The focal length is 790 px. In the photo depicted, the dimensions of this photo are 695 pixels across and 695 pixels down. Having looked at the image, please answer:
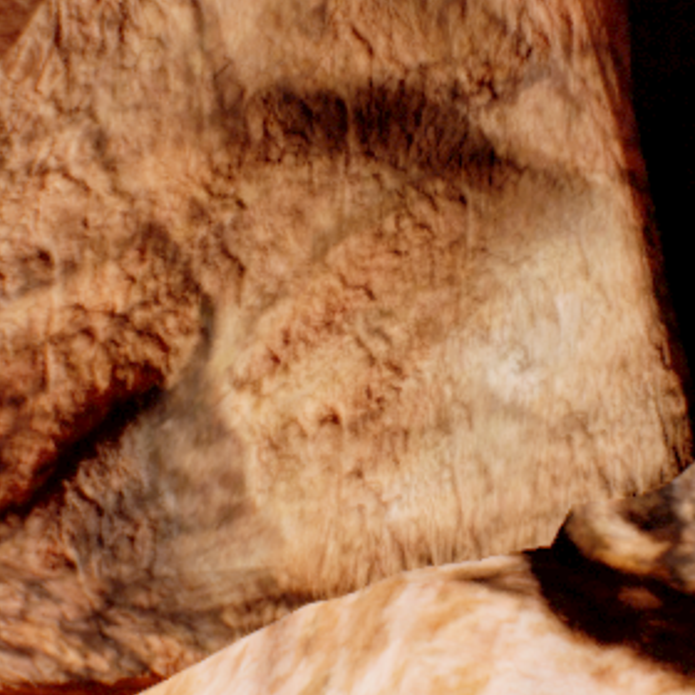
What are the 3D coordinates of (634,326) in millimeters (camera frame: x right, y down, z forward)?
(1639, -132, 4362)

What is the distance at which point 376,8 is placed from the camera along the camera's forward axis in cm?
400

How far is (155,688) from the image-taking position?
4.74 meters

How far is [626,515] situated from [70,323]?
9.83 ft

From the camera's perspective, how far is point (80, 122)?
4.09m

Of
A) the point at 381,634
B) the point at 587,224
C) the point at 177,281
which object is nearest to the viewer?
the point at 381,634

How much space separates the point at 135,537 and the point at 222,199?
178 cm

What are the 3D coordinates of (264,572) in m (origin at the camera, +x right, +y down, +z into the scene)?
(-0.40, 1.14, 4.32)

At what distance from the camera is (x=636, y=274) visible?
4.41m

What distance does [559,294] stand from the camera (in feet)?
14.5

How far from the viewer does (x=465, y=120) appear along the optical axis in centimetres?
423

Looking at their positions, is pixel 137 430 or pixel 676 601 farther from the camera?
pixel 137 430

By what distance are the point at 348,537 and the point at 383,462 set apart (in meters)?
0.42

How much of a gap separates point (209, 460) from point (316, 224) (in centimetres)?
133

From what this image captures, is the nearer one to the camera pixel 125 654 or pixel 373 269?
pixel 373 269

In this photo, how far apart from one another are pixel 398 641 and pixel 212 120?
2.68m

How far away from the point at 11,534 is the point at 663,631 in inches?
122

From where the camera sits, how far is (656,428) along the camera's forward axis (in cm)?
432

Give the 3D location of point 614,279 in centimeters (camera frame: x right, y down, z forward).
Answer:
(154, -40, 439)

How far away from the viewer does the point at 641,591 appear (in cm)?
355

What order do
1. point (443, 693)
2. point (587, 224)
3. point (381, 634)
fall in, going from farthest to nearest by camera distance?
point (587, 224)
point (381, 634)
point (443, 693)

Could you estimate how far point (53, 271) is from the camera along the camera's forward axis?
160 inches
